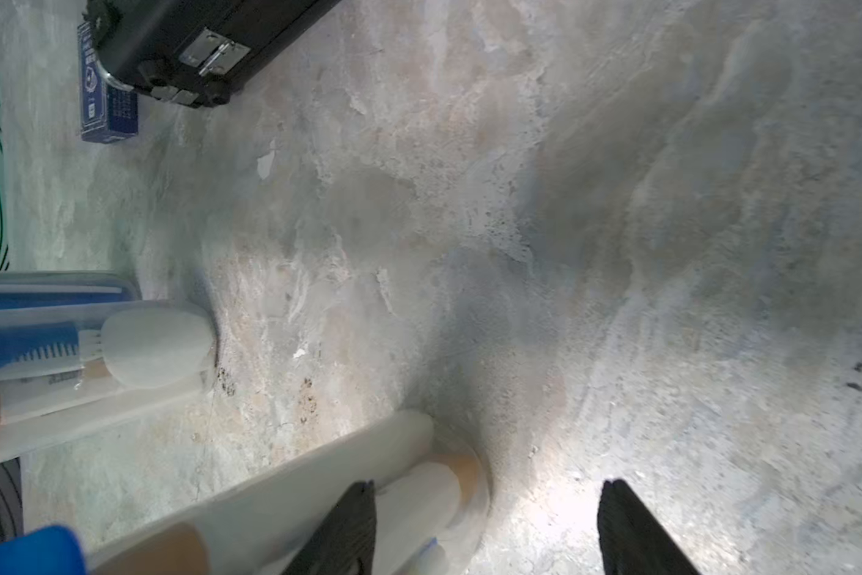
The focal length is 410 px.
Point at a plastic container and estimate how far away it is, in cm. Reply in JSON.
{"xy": [5, 381], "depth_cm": 20.4}
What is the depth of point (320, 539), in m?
0.076
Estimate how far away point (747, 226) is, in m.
0.138
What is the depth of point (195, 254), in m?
0.303
